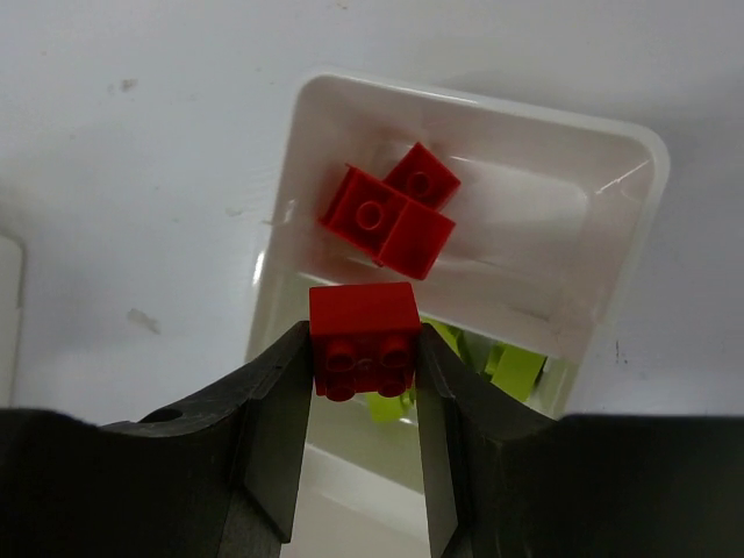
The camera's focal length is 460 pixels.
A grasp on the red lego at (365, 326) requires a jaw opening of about 3 cm.
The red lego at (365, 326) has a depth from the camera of 13 cm.
